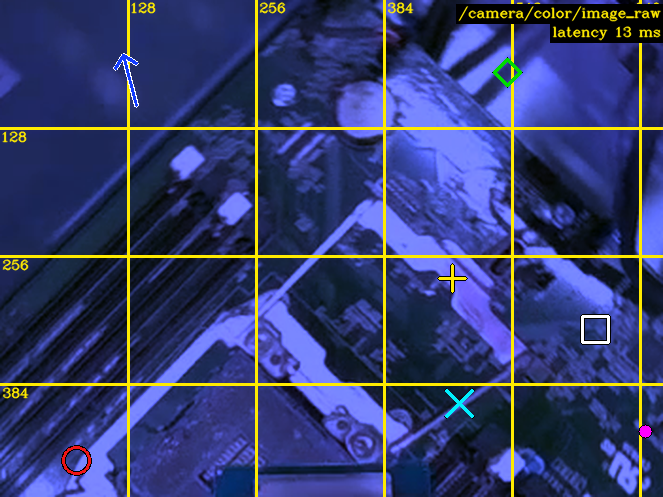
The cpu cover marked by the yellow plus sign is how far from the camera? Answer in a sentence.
The cpu cover marked by the yellow plus sign is at a depth of 25.0 cm.
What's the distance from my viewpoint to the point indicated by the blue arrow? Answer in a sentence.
The depth of the point indicated by the blue arrow is 17.5 cm.
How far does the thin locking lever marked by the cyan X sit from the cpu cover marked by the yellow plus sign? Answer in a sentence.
Measured point to point, the cpu cover marked by the yellow plus sign and the thin locking lever marked by the cyan X are 4.1 cm apart.
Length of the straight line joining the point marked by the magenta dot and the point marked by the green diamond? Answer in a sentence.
In the real scene, the point marked by the magenta dot and the point marked by the green diamond are separated by 13.2 cm, point to point.
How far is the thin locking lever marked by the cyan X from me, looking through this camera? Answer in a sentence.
By my estimate, the thin locking lever marked by the cyan X is 24.7 cm from the camera.
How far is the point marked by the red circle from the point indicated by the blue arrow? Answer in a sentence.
The distance of the point marked by the red circle from the point indicated by the blue arrow is about 13.2 cm.
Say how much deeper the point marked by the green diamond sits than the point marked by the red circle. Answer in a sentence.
Depth-wise, the point marked by the green diamond exceeds the point marked by the red circle by 4.0 cm.
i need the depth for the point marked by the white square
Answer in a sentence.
Seen from the camera, the point marked by the white square lies at a depth of 25.3 cm.
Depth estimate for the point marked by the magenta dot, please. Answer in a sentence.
From the lens, the point marked by the magenta dot is about 25.1 cm away.
